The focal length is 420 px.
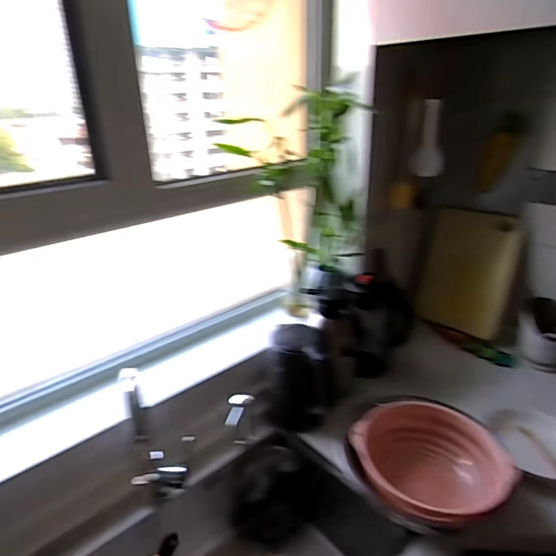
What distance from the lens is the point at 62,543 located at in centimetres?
81.8

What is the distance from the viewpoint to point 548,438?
35.70 inches

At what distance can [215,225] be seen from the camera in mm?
1142

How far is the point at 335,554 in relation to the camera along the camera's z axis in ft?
3.120

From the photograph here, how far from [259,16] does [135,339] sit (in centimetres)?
86.7

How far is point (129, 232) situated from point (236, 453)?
59.9cm

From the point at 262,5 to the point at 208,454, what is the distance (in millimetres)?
1070

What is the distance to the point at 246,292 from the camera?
122.5 cm

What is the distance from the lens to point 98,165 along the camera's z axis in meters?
0.892

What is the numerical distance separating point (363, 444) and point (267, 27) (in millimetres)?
1100

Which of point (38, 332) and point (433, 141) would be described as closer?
point (38, 332)

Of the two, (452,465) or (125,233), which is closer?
(452,465)

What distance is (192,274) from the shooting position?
117.6cm

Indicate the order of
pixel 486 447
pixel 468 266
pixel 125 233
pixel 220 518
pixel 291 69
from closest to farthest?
1. pixel 486 447
2. pixel 220 518
3. pixel 125 233
4. pixel 291 69
5. pixel 468 266

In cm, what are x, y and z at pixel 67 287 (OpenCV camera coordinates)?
(-50.3, 2.2, 101.3)

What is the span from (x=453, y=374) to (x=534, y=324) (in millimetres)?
262

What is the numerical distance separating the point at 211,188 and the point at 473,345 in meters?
0.950

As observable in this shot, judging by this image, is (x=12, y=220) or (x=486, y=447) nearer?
(x=486, y=447)

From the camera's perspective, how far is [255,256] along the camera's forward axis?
1203mm

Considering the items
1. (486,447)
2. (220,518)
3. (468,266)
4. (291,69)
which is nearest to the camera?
(486,447)

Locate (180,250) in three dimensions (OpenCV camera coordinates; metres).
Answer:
(-0.265, -0.074, 1.146)

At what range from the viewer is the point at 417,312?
61.63 inches

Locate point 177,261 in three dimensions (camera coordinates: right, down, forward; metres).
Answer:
(-0.274, -0.044, 1.154)
